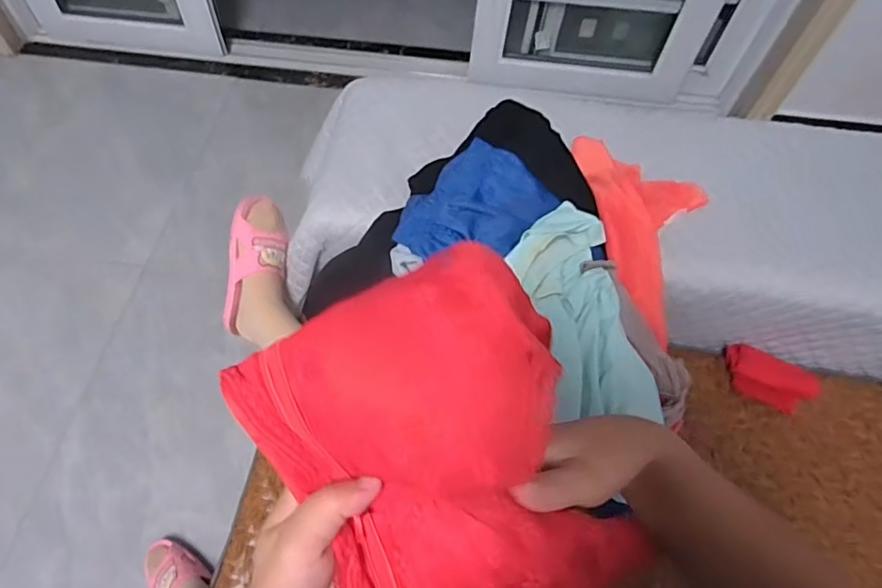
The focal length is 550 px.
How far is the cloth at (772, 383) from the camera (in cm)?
76.3
